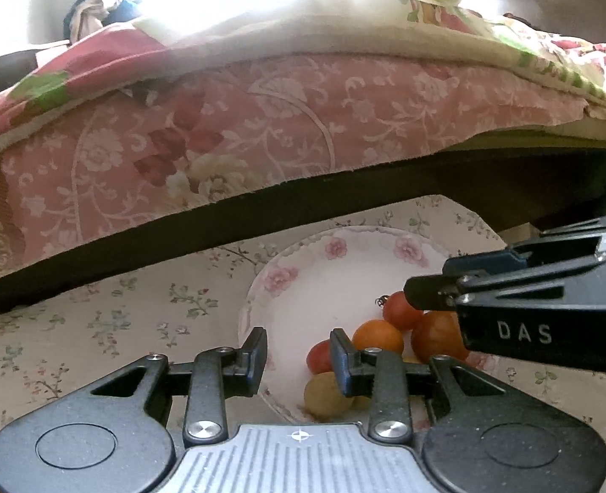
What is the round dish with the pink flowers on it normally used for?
It is normally used for holding or serving food.
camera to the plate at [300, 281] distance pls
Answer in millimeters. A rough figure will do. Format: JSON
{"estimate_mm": 253}
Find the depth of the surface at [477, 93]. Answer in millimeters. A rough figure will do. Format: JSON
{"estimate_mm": 304}
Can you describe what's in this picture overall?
A dark gripper reaches in from the bottom of the view toward a flowery plate holding small round red, orange and tan items that look like fruit or vegetables. The plate rests on a pale surface with a floral print, and another dark gripper-like device marked "DAS" comes in from the right. Behind them is a raised, padded-looking shape covered in pink floral fabric, with bright light above it.
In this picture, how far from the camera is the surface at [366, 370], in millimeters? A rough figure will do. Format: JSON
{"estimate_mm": 102}
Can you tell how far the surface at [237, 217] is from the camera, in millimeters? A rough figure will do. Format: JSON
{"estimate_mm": 295}
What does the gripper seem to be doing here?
It seems to be reaching toward a plate of small round produce, perhaps to pick up or place a piece.
